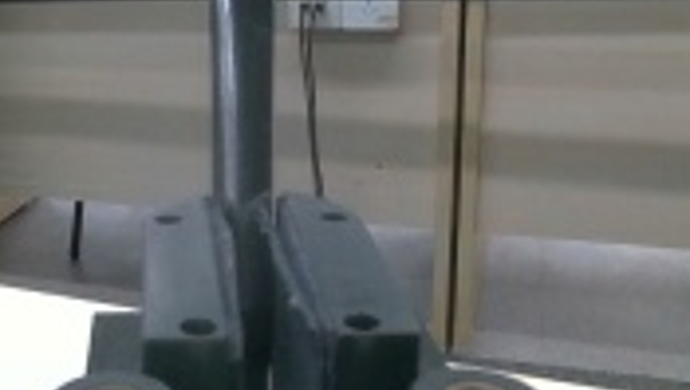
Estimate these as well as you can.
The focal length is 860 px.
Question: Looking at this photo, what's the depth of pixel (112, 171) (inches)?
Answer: Roughly 63.7in.

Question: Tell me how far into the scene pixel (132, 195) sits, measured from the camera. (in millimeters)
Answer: Roughly 1630mm.

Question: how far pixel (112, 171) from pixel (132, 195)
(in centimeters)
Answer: Roughly 6.0cm.

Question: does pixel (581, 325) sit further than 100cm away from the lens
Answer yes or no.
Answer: Yes.

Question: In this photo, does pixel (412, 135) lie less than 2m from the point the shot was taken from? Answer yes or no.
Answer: Yes.

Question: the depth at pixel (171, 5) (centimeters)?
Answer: Roughly 145.5cm.

